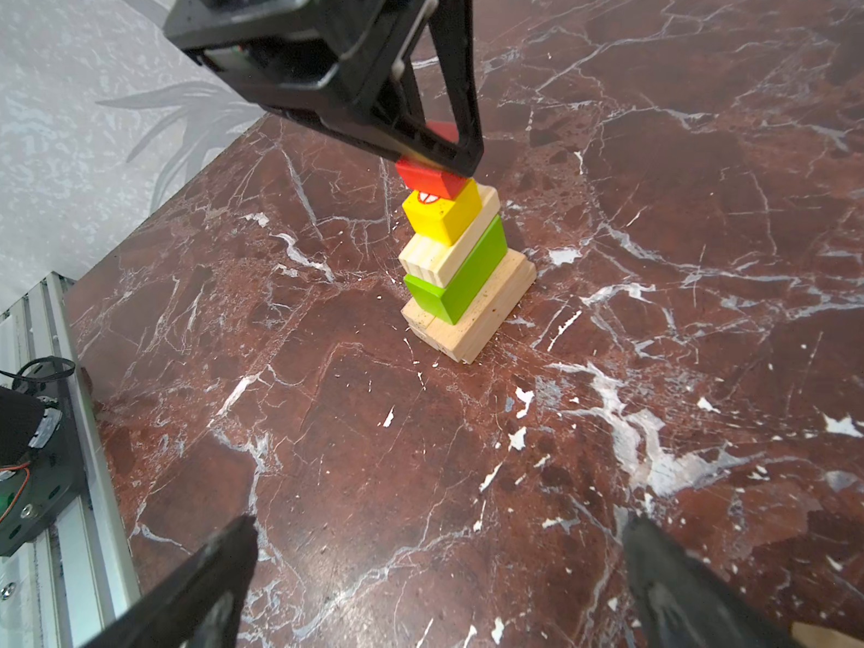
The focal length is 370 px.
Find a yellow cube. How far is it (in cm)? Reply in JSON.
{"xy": [440, 219], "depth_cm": 18.2}
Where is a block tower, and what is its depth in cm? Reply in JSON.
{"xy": [469, 278], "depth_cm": 21.6}
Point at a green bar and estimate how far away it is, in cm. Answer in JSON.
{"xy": [444, 303], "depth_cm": 20.8}
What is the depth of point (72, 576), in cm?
26.2
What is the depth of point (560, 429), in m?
0.20
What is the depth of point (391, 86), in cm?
10.4
